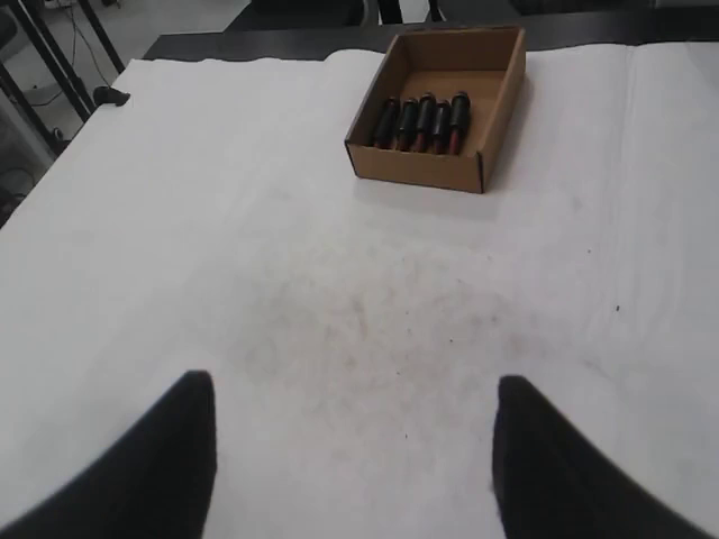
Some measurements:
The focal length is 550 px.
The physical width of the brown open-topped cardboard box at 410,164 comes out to 13.9 centimeters.
